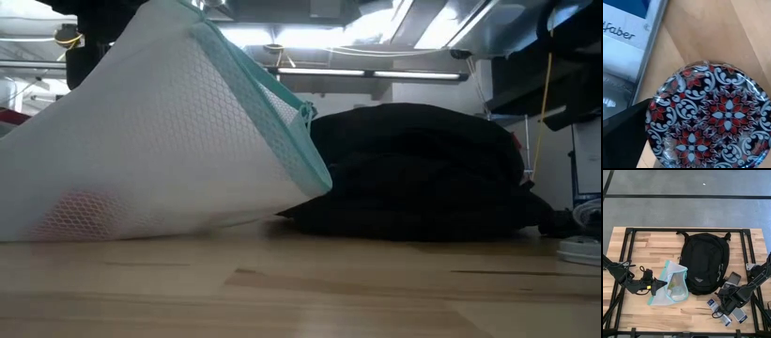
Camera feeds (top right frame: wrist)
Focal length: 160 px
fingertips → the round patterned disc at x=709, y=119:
0.03 metres.
